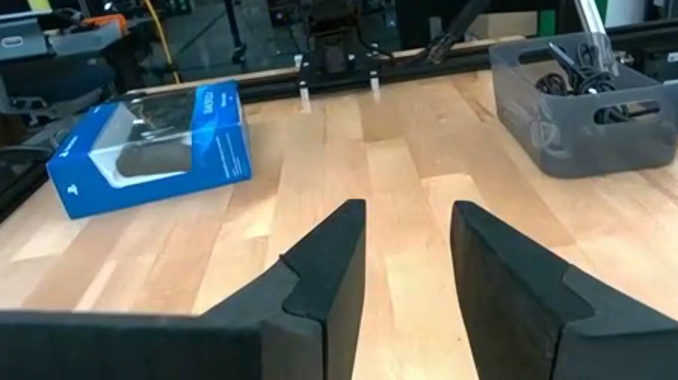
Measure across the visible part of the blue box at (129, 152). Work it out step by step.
Real size ≈ 19.1 cm
Edge pixels: (49, 170), (245, 127)
Apparent size = √((245 - 49)² + (170 - 127)²) = 201 px
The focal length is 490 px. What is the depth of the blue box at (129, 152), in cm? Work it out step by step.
Depth = focal length · real size / apparent size = 490 · 19.1 / 201 = 46.6 cm
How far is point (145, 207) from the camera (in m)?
0.500
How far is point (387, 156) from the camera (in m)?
0.539
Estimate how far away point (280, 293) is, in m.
0.064
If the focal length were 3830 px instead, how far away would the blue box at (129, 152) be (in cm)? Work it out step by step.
Depth = focal length · real size / apparent size = 3830 · 19.1 / 201 = 363.9 cm
